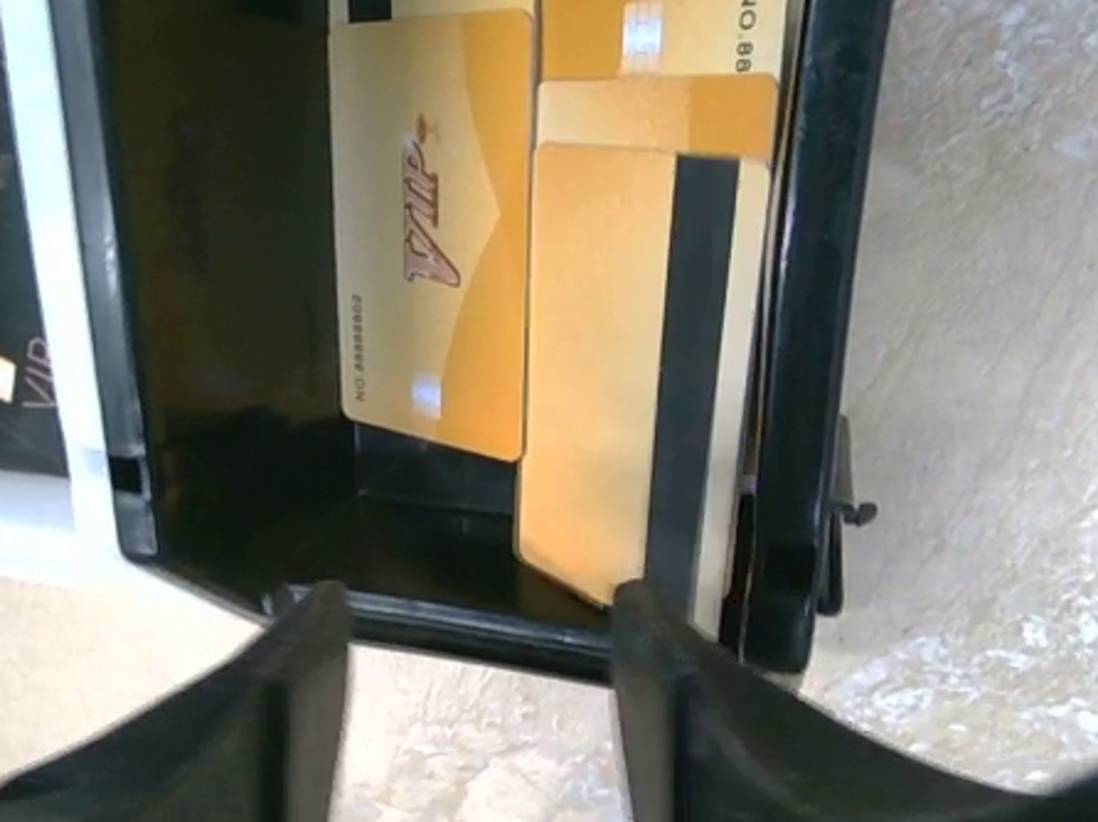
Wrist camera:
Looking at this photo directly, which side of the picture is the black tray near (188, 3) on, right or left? Left.
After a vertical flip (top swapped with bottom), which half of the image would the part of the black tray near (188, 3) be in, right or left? Left.
